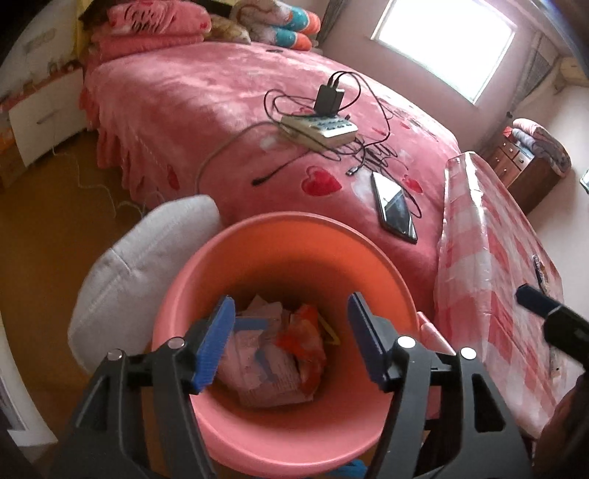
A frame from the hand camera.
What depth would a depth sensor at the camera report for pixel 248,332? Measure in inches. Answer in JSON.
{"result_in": 9.9}
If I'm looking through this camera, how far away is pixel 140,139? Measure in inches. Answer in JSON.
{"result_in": 15.4}
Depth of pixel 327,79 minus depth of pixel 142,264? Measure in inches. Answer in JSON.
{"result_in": 22.2}
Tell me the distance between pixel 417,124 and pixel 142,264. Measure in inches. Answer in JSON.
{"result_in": 40.2}
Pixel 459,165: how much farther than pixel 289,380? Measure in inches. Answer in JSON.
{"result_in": 5.7}
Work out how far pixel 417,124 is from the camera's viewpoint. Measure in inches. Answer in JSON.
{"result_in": 29.6}
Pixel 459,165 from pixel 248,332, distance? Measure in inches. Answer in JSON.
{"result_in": 20.7}
